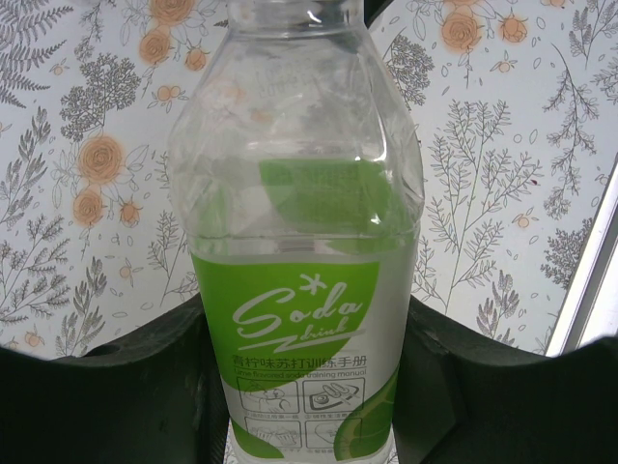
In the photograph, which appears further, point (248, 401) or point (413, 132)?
point (413, 132)

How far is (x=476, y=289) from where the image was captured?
277 mm

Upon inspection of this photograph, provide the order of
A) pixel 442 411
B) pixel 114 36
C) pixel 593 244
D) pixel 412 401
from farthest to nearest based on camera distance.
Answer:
pixel 114 36 → pixel 593 244 → pixel 412 401 → pixel 442 411

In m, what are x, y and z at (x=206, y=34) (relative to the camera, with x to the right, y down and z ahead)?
(-0.083, -0.166, 0.315)

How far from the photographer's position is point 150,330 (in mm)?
90

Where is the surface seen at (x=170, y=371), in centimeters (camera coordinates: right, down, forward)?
(-2.7, 2.8, 7.5)

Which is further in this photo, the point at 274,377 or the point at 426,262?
the point at 426,262

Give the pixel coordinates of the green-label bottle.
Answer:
(298,193)

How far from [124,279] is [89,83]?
0.173 meters

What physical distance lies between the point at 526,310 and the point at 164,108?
1.063ft

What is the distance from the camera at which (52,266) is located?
31.8 centimetres

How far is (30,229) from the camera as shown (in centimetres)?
32.3

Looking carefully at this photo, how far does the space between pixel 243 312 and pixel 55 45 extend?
371mm

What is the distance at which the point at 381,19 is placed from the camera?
29.7cm

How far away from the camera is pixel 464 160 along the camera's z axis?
283 millimetres

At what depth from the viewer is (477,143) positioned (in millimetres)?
283

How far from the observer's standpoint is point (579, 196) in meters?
0.272

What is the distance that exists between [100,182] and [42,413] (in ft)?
1.027
